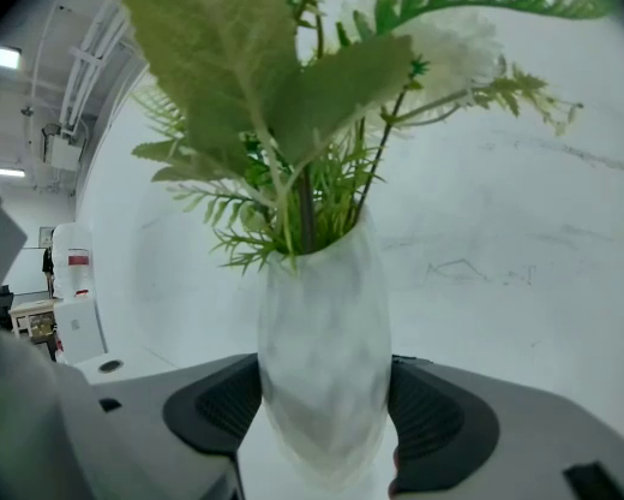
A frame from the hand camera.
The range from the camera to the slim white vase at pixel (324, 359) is 6.0 centimeters.
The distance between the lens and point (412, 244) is 15.2 centimeters.
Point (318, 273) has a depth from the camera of 6.3 centimeters.
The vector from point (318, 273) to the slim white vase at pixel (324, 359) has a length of 3.3 centimeters.
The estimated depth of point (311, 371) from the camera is 6.1 centimeters.
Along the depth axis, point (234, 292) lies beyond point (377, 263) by 7.3 centimeters.
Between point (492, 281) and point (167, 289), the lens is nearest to point (492, 281).
